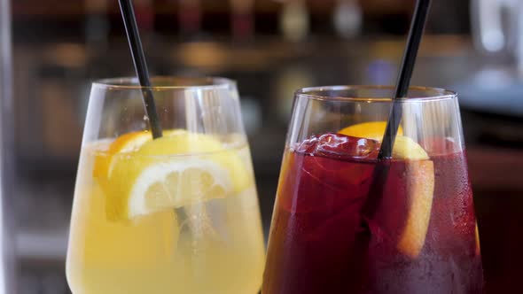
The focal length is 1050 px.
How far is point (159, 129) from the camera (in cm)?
47.4
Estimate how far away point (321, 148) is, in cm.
41.9
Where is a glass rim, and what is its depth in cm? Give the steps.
Pixel: (371, 99)
Edge pixels: (295, 94), (456, 94)
Size in pixels = 456 - 295 = 161 px
Actual size ≈ 6.7 cm
Depth = focal length * actual size / size in pixels = 1050 * 6.7 / 161 = 43.7 cm
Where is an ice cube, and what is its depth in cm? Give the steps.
Pixel: (346, 146)
Edge pixels: (317, 144), (377, 149)
Size in pixels = sqrt((377 - 317)^2 + (149 - 144)^2) = 60 px
Actual size ≈ 2.4 cm
Depth = focal length * actual size / size in pixels = 1050 * 2.4 / 60 = 42.0 cm
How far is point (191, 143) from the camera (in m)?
0.469
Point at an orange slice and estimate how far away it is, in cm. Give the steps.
Pixel: (413, 183)
Edge pixels: (383, 121), (422, 247)
Size in pixels = sqrt((422 - 383)^2 + (247 - 121)^2) = 132 px
Actual size ≈ 5.1 cm
Depth = focal length * actual size / size in pixels = 1050 * 5.1 / 132 = 40.6 cm
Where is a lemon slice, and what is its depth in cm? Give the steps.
Pixel: (173, 175)
Edge pixels: (105, 189), (242, 161)
Size in pixels = sqrt((242 - 105)^2 + (189 - 161)^2) = 140 px
Actual size ≈ 6.2 cm
Depth = focal length * actual size / size in pixels = 1050 * 6.2 / 140 = 46.5 cm
